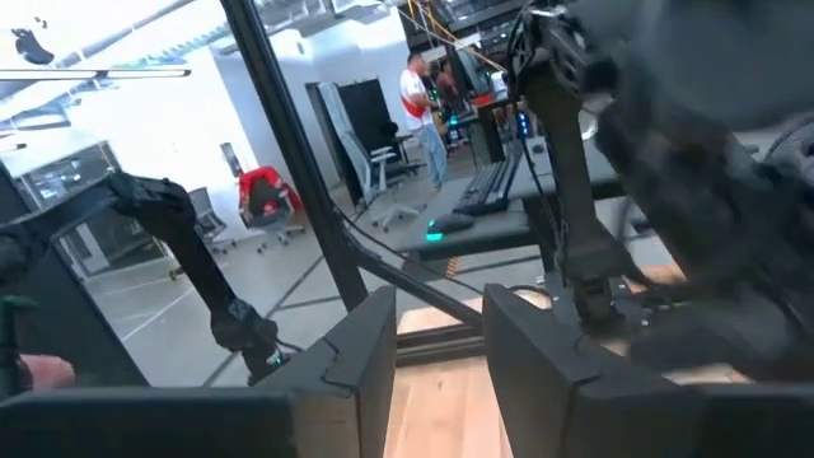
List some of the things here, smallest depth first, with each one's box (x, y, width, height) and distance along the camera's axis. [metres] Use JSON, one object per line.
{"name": "black desk", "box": [394, 141, 228, 120], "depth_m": 0.954}
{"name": "black computer mouse", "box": [427, 214, 47, 20], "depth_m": 1.048}
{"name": "black keyboard", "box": [453, 156, 67, 60], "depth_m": 1.140}
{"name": "computer monitor", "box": [454, 48, 37, 49], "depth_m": 3.854}
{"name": "gray office chair", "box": [340, 131, 84, 101], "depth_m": 4.639}
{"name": "black office chair", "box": [379, 121, 38, 52], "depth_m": 4.948}
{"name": "red jacket", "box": [239, 167, 62, 45], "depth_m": 5.162}
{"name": "gray office chair", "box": [244, 178, 63, 76], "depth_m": 5.285}

